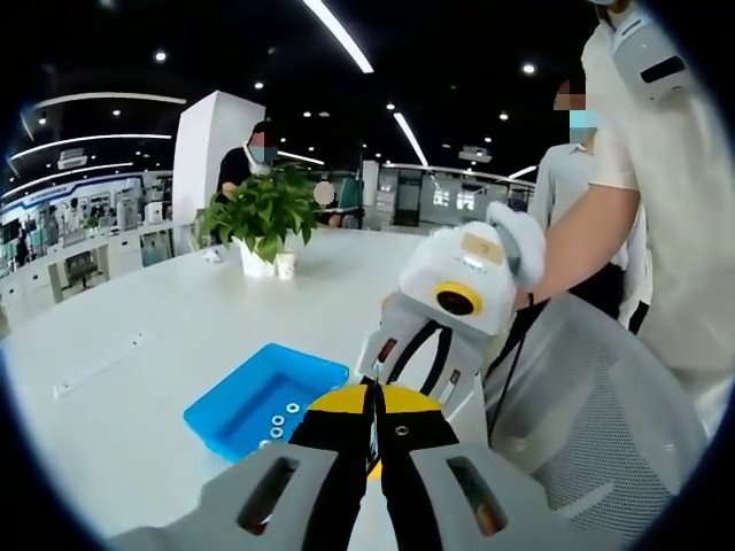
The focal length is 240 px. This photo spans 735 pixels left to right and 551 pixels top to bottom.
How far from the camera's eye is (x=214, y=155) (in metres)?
2.229

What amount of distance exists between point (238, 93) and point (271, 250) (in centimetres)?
328.3

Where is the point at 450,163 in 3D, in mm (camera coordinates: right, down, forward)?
(1680, -2423, 4562)

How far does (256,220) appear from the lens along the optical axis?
57.6cm

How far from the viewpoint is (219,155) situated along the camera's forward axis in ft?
7.606

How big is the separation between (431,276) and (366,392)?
0.228 ft

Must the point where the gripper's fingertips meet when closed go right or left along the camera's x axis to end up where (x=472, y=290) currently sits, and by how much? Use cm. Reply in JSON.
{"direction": "right", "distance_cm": 5.0}

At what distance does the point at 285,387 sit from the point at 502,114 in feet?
14.101

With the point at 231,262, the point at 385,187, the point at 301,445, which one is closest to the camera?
the point at 301,445

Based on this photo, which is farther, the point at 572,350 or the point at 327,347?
the point at 327,347

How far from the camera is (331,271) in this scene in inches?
30.80

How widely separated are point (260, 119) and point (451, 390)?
3.957 m

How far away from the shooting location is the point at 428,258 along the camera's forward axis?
0.425ft

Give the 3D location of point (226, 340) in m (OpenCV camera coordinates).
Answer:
(-0.254, 0.110, 0.363)

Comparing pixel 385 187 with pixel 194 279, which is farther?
pixel 385 187

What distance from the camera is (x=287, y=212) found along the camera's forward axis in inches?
23.94

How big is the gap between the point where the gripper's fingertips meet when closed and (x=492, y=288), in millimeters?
81

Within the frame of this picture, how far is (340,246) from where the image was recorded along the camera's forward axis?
46.02 inches

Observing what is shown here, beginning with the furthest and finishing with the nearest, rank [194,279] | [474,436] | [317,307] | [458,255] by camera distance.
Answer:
1. [194,279]
2. [317,307]
3. [474,436]
4. [458,255]

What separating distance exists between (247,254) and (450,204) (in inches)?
191.49

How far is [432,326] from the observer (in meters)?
0.168

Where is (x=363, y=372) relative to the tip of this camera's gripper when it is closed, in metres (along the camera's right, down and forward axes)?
(-0.009, 0.005, 0.039)

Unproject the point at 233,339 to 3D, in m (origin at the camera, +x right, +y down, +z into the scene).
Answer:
(-0.244, 0.109, 0.371)

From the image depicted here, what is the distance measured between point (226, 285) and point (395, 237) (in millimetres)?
1133

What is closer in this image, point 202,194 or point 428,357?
point 428,357

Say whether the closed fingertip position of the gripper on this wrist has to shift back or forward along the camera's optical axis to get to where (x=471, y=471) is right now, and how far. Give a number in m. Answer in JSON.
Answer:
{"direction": "back", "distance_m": 0.071}

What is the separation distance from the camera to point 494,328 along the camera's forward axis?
13.2 cm
